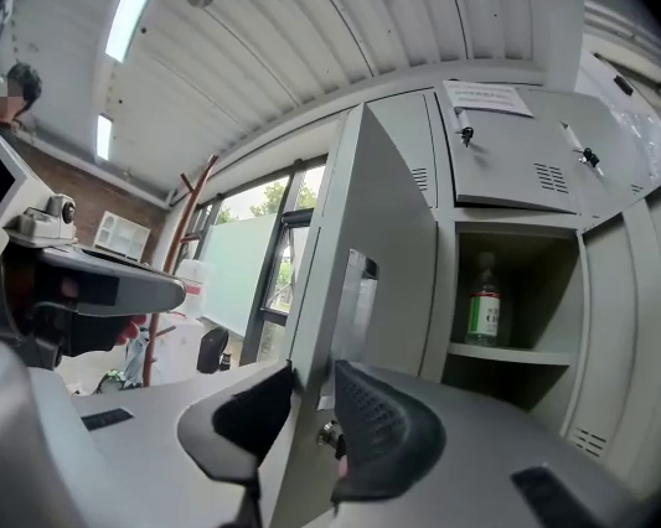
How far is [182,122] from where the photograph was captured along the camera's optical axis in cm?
158.4

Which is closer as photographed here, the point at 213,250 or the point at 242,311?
the point at 242,311

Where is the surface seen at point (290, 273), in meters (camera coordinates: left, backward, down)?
(0.345, -1.608, 0.081)

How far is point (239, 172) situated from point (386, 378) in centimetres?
275.3

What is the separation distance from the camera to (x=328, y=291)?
0.364ft

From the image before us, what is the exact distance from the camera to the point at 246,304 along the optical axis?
1746 millimetres

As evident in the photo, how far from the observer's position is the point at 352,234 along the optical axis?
4.88 inches

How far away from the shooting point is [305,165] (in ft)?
6.104

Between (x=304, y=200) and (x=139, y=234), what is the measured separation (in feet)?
12.775

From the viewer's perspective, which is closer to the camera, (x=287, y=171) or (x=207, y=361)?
(x=207, y=361)

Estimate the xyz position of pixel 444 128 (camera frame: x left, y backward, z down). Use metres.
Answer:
(-0.283, -0.370, -0.329)

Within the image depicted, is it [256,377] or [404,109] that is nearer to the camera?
[256,377]

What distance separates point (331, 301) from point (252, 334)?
162.1 centimetres

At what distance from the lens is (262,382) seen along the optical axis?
0.074 meters

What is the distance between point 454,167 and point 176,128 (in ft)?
9.891

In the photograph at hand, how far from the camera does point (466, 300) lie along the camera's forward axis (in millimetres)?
380

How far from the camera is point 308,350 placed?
10.5cm

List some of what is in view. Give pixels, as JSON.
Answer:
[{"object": "door", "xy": [365, 272]}]
